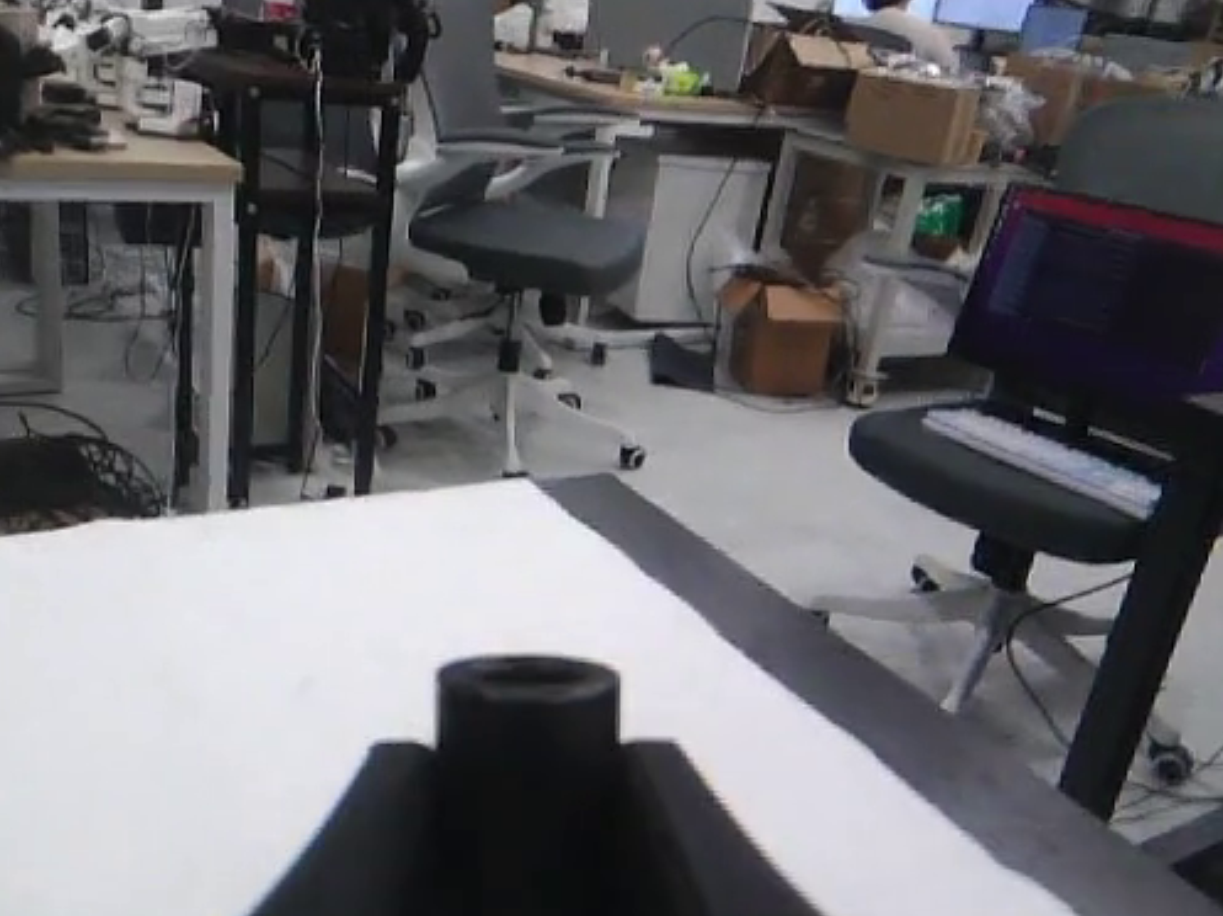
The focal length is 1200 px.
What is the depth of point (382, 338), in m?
2.30
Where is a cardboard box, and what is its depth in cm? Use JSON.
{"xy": [901, 116], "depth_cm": 315.9}
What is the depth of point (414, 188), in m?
2.48
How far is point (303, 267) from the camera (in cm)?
239.0
